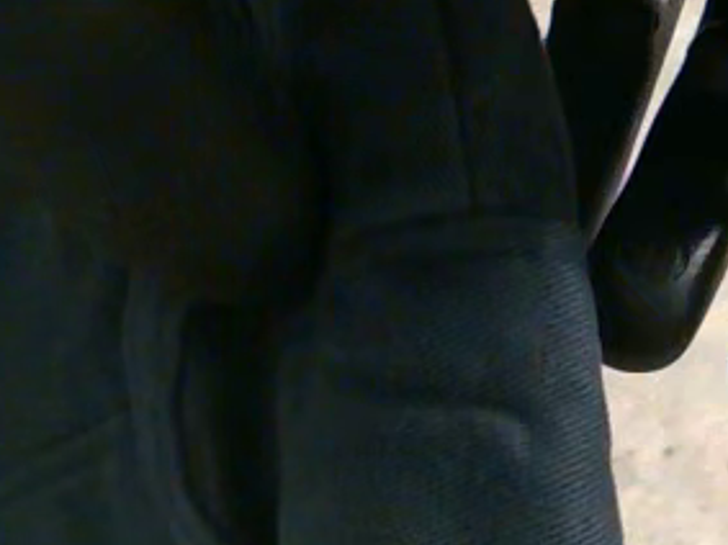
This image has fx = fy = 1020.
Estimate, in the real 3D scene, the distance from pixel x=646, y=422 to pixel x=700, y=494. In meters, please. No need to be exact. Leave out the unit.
0.06
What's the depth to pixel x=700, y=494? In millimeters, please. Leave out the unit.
603
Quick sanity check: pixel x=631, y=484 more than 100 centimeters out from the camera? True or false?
false
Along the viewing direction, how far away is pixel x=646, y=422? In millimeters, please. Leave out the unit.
624
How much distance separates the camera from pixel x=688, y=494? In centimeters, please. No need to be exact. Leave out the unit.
60
